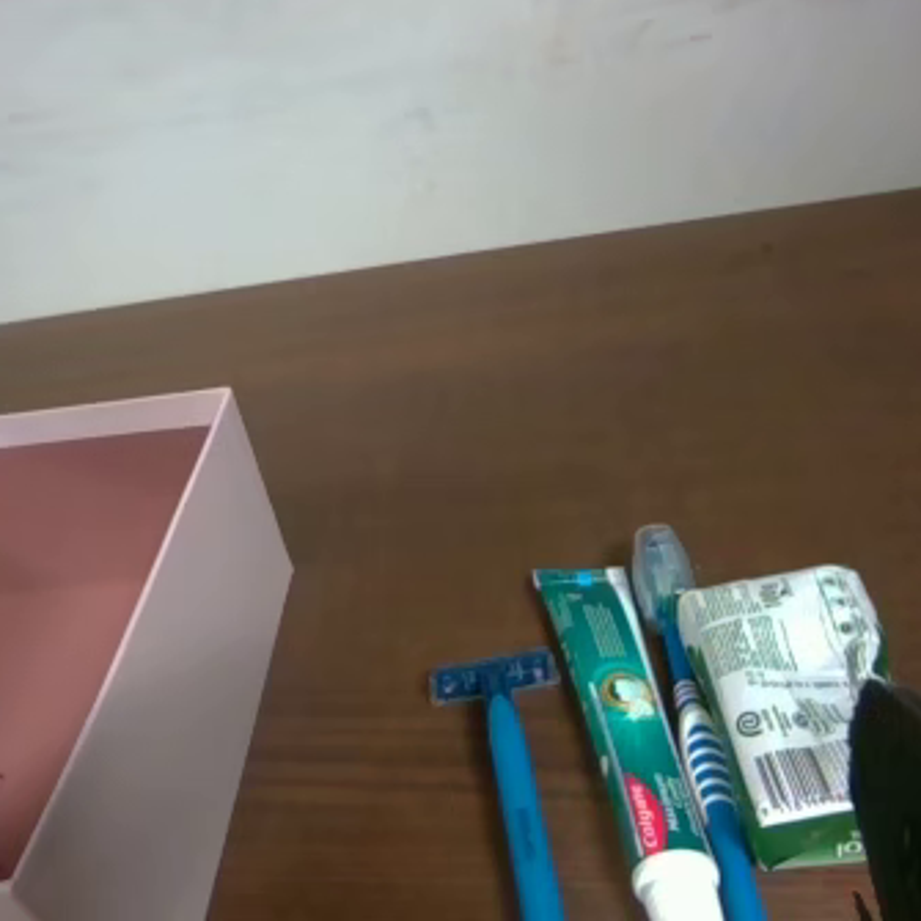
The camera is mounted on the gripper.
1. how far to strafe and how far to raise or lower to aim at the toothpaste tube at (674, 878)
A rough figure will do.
Right by 0.08 m and down by 0.12 m.
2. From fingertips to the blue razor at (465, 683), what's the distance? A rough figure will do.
Roughly 0.22 m.
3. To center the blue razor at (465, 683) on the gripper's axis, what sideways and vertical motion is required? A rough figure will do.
Right by 0.04 m and down by 0.13 m.
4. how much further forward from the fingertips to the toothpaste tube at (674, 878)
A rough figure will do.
Roughly 0.08 m.
